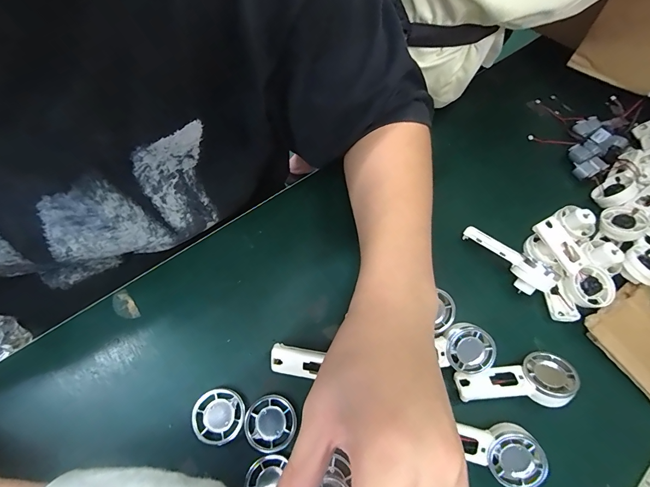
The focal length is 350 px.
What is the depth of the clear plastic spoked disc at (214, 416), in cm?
26.8
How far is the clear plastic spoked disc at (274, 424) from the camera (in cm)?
26.6
